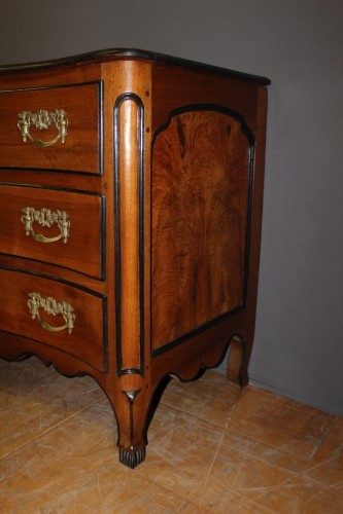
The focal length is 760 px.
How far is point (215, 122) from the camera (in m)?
1.867
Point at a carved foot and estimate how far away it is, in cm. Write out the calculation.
Location: (237, 362)
Opposite edges: (236, 336), (241, 387)
Apparent size = √((241 − 236)² + (387 − 336)²) = 51 px
Actual size ≈ 14.6 cm
Depth = focal length × actual size / apparent size = 760 × 14.6 / 51 = 217.6 cm
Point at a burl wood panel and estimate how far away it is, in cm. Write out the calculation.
Location: (199, 220)
Opposite edges: (189, 331), (209, 109)
Apparent size = √((209 − 189)² + (331 − 109)²) = 223 px
Actual size ≈ 54.8 cm
Depth = focal length × actual size / apparent size = 760 × 54.8 / 223 = 186.8 cm
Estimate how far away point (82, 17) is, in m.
2.362
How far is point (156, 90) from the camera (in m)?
1.671
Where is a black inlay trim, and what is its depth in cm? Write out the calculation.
Location: (117, 228)
Opposite edges: (128, 93), (128, 372)
Apparent size = 372 − 93 = 279 px
Actual size ≈ 59.8 cm
Depth = focal length × actual size / apparent size = 760 × 59.8 / 279 = 162.9 cm
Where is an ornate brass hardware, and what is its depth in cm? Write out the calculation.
Location: (42, 124)
Opposite edges: (18, 124), (67, 124)
Apparent size = 67 − 18 = 49 px
Actual size ≈ 11.4 cm
Depth = focal length × actual size / apparent size = 760 × 11.4 / 49 = 176.8 cm
